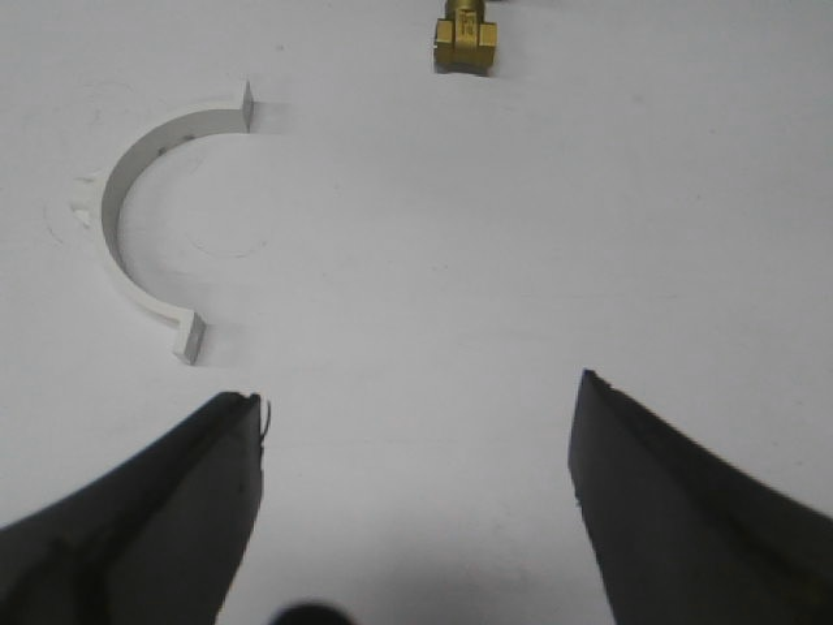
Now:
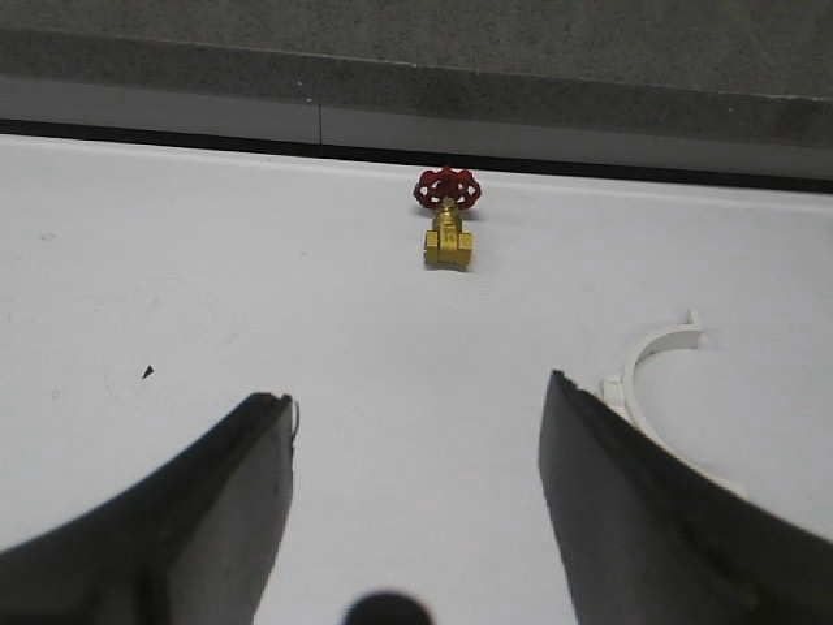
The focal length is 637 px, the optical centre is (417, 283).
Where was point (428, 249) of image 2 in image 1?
[440, 45]
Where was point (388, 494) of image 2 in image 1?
[387, 360]
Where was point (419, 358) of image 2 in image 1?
[426, 194]
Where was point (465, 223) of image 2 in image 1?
[488, 6]
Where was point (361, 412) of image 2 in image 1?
[355, 262]
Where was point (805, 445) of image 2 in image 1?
out of view
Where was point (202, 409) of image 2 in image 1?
[165, 257]
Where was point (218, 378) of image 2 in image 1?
[181, 218]
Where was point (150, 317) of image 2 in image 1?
[91, 136]
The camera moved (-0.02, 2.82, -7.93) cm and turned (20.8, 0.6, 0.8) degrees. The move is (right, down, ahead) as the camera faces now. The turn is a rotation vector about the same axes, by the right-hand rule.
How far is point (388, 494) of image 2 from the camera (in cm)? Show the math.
Same point in image 1: (387, 360)
Lens distortion: small
With the camera's turn undone = (387, 360) rotated by (-20.8, -0.6, -0.8) degrees = (379, 618)
Disparity in y = 618 − 494 = 124 px
Pixels from centre = 618 − 283 = 335 px
Depth = (focal length × move down − pixels from centre × move ahead) / disparity = (637 × 2.82 − 335 × (-7.93)) / 124 = (1796.34 − (-2656.55)) / 124 = 4452.89 / 124 = 35.9 cm
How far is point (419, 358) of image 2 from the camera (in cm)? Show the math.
Same point in image 1: (426, 194)
Lens distortion: small
With the camera's turn undone = (426, 194) rotated by (-20.8, -0.6, -0.8) degrees = (420, 428)
Disparity in y = 428 − 358 = 70 px
Pixels from centre = 428 − 283 = 145 px
Depth = (focal length × move down − pixels from centre × move ahead) / disparity = (637 × 2.82 − 145 × (-7.93)) / 70 = (1796.34 − (-1149.85)) / 70 = 2946.19 / 70 = 42.1 cm
